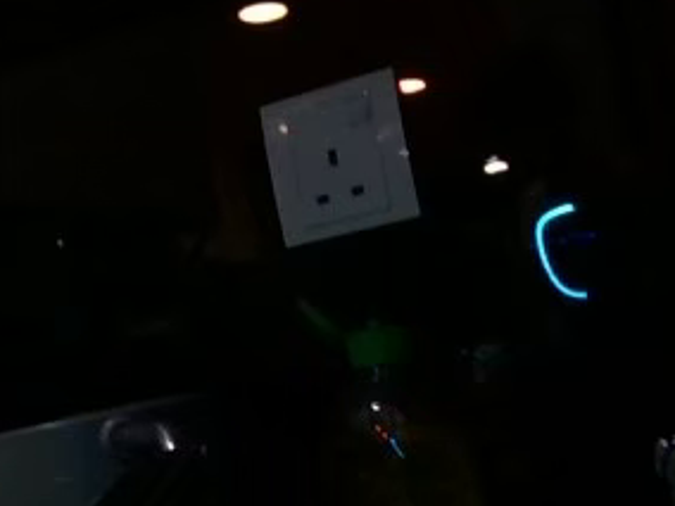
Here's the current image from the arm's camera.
- the spot at (8,459) depth (from camera): 45.8 centimetres
- straight-line distance the spot at (376,340) to the spot at (262,127): 15.9 centimetres
- distance from the spot at (8,459) to the spot at (286,241): 18.8 centimetres
- estimated depth of the spot at (286,241): 54.3 centimetres
